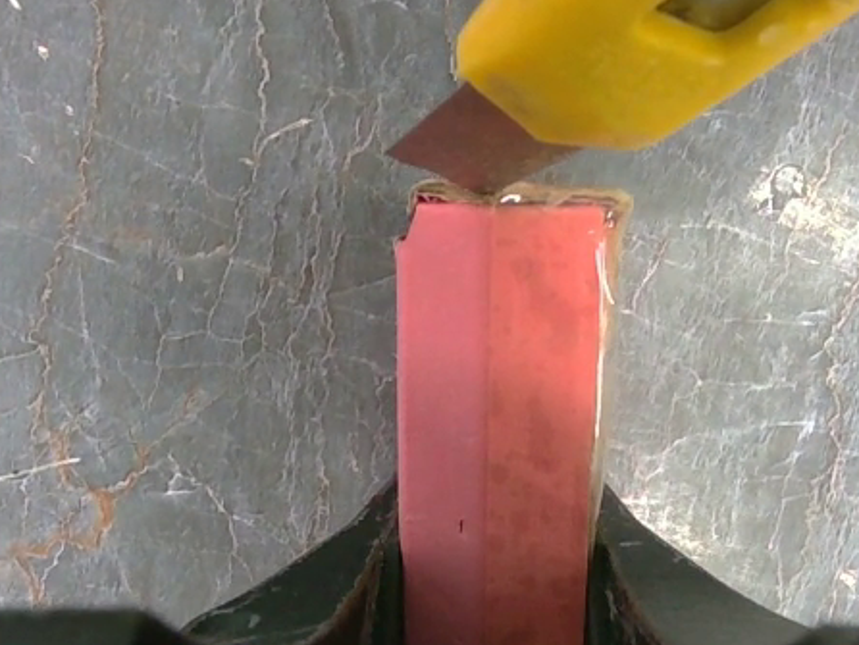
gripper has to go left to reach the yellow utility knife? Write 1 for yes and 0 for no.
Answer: 0
